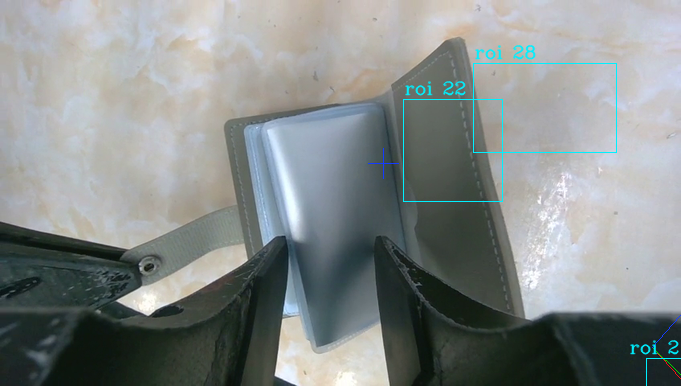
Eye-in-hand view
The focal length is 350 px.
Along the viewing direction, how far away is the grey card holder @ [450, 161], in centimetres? 12.4
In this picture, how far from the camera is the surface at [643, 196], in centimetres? 14.8
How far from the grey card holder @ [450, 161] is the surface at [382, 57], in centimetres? 7.6
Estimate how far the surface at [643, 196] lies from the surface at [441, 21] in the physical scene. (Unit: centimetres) 11.8
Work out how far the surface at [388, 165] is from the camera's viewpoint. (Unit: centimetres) 15.4
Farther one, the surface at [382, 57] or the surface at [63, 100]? surface at [63, 100]
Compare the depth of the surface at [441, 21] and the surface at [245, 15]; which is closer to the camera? surface at [441, 21]
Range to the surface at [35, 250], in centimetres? 12.7
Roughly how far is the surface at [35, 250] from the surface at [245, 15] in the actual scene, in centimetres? 14.8
